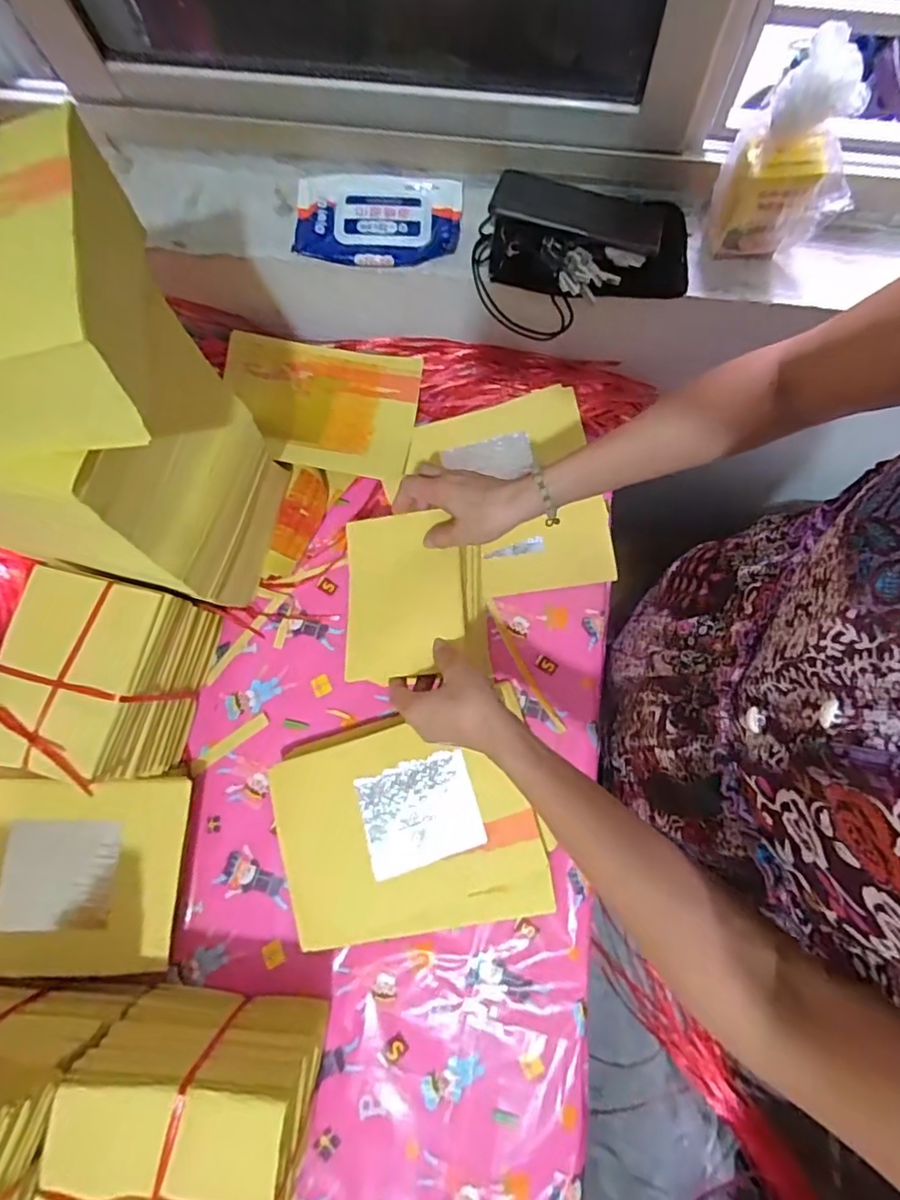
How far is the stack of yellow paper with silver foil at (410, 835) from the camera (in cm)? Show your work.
Edges: (282, 867), (540, 824)
Actual size ≈ 25.5 cm
Apparent size = √((540 − 282)² + (867 − 824)²) = 262 px
Focal length ≈ 580 px
Depth = focal length × actual size / apparent size = 580 × 25.5 / 262 = 56.5 cm
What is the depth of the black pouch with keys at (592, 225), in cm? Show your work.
Edges: (491, 224), (687, 264)
Actual size ≈ 20.4 cm
Apparent size = √((687 − 491)² + (264 − 224)²) = 200 px
Depth = focal length × actual size / apparent size = 580 × 20.4 / 200 = 59.2 cm
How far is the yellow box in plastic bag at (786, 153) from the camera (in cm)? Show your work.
Edges: (824, 23), (785, 250)
Actual size ≈ 21.0 cm
Apparent size = √((824 − 785)² + (250 − 23)²) = 230 px
Depth = focal length × actual size / apparent size = 580 × 21.0 / 230 = 53.0 cm
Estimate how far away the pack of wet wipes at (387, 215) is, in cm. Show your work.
Edges: (295, 216), (461, 225)
Actual size ≈ 17.3 cm
Apparent size = √((461 − 295)² + (225 − 216)²) = 166 px
Depth = focal length × actual size / apparent size = 580 × 17.3 / 166 = 60.4 cm
